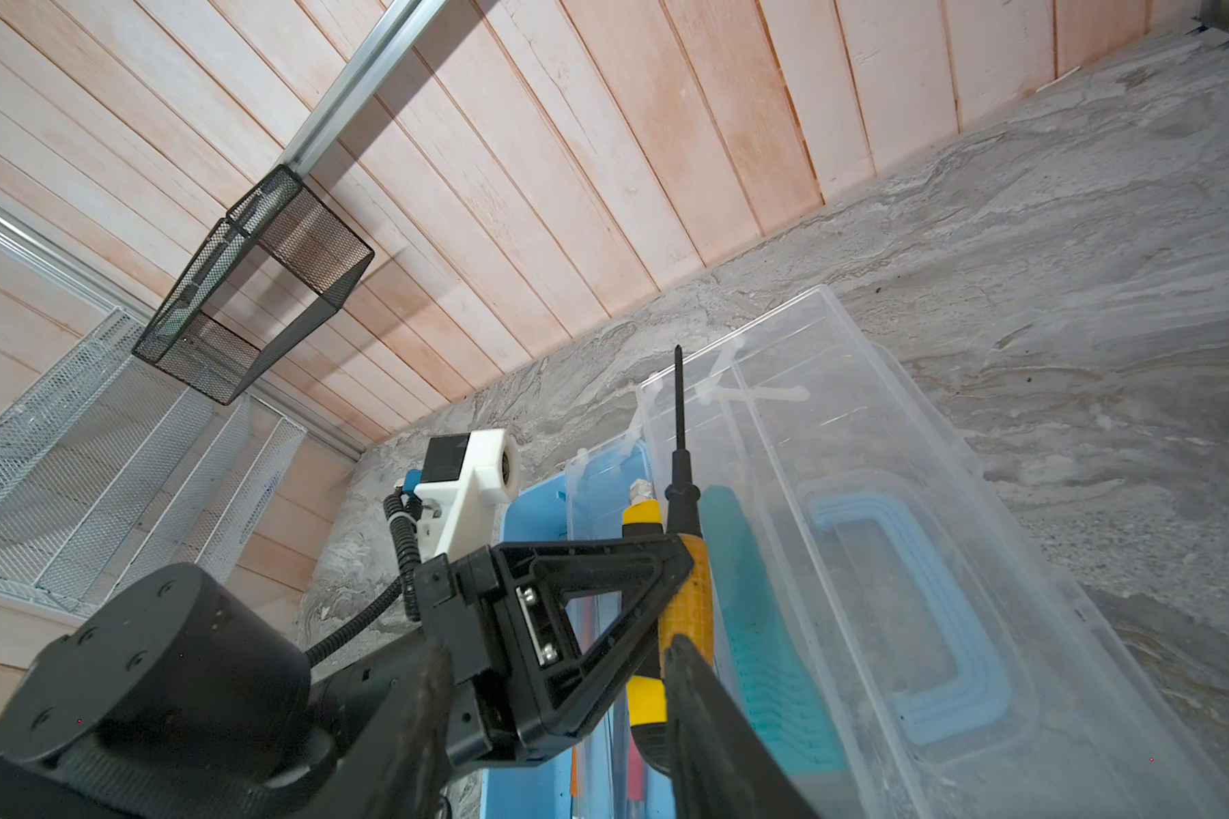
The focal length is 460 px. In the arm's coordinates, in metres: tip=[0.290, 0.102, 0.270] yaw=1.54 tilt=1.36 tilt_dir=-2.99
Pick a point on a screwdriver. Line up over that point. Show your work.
Screwdriver: pixel (687, 602)
Going straight down, the gripper lands at: (865, 817)
Error right in the image ≈ -0.005 m
Error up in the image ≈ 0.048 m
Image right, in the arm's axes = (cos(yaw), sin(yaw)) = (cos(1.54), sin(1.54)) = (0.031, 1.000)
Image up, in the arm's axes = (-sin(yaw), cos(yaw)) = (-1.000, 0.031)
Move = error right × image right + error up × image up = -0.005 × (0.031, 1.000) + 0.048 × (-1.000, 0.031) = (-0.048, -0.004) m
Target = tip + move = (0.290, 0.102) + (-0.048, -0.004) = (0.242, 0.098) m
Length of the move = √((-0.048)² + (-0.004)²) = 0.048 m
Lined up before moving (within 0.02 m)? 0.048 ≥ 0.02, so no
